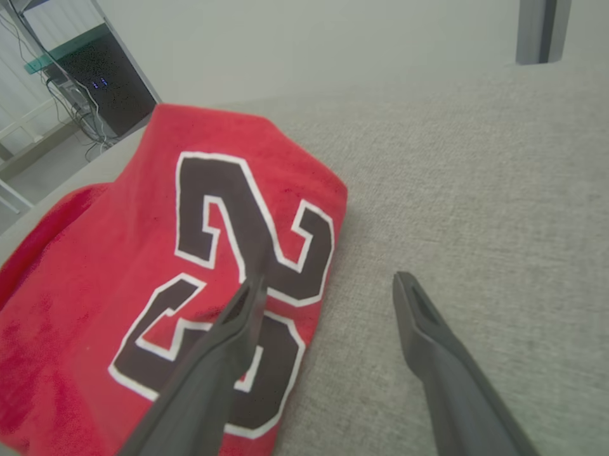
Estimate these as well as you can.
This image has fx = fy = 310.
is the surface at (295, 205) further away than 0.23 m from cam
no
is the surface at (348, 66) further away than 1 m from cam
no
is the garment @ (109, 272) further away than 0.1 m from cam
yes
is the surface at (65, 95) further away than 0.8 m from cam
yes
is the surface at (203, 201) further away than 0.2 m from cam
no
